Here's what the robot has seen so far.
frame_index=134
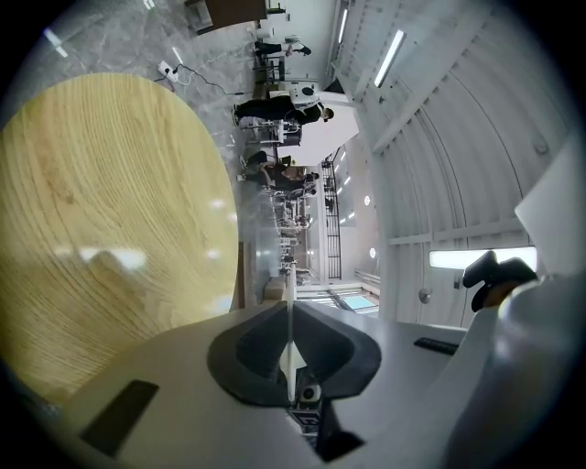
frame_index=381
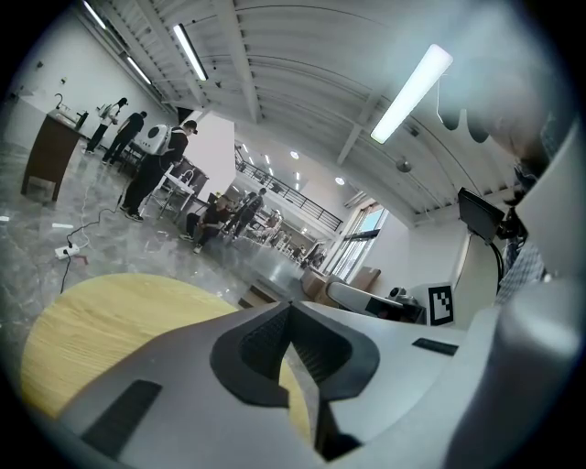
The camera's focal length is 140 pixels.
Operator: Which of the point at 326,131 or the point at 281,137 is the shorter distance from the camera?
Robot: point at 326,131
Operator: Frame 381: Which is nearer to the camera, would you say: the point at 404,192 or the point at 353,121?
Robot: point at 353,121
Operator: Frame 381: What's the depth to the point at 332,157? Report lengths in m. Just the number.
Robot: 2.24
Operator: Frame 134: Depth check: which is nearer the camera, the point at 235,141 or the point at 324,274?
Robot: point at 235,141
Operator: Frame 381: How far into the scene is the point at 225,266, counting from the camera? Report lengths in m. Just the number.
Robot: 2.27
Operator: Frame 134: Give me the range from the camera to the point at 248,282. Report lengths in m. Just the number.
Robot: 2.10
